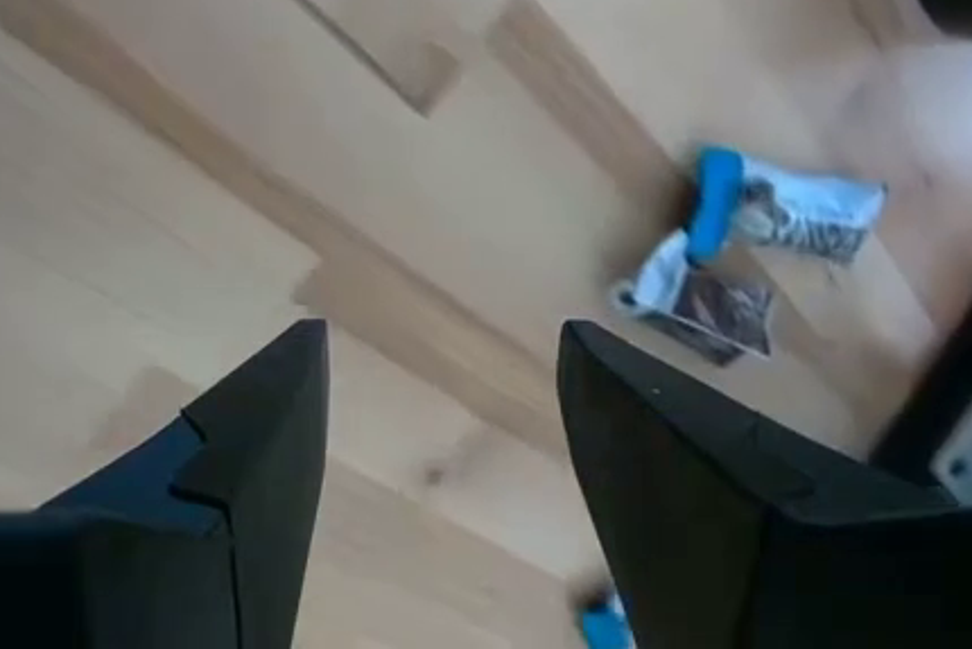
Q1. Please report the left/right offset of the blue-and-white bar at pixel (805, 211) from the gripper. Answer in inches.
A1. 4.9 inches to the right.

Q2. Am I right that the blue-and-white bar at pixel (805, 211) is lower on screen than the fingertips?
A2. No.

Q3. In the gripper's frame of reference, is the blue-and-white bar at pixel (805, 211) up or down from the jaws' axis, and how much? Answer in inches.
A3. 0.8 inches down.

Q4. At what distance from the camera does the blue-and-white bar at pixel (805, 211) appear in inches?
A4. 9.4 inches.

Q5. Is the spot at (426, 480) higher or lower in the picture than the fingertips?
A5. Lower.

